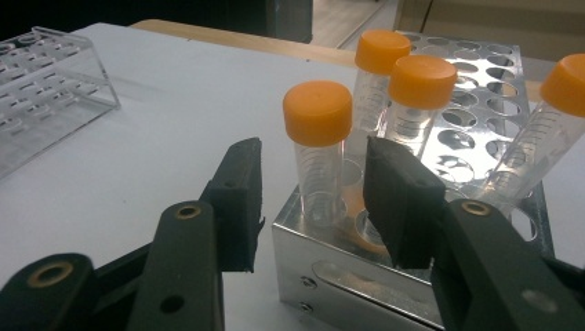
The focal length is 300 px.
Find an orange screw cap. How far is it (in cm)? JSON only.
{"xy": [563, 86], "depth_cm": 9.4}
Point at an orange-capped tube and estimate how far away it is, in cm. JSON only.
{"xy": [318, 99], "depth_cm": 8.8}
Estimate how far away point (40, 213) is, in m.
0.218
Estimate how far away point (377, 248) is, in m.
0.112
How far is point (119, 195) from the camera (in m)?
0.230
